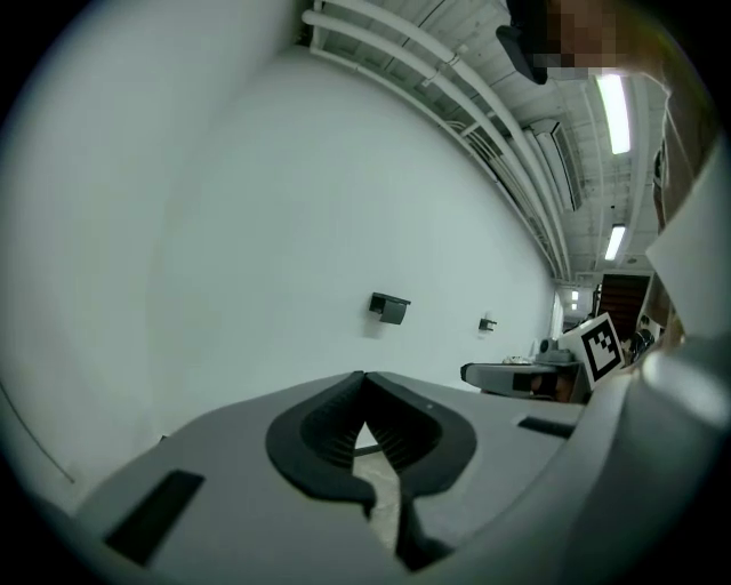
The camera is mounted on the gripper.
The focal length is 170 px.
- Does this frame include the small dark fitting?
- yes
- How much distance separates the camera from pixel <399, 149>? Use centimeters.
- roughly 92.6 cm
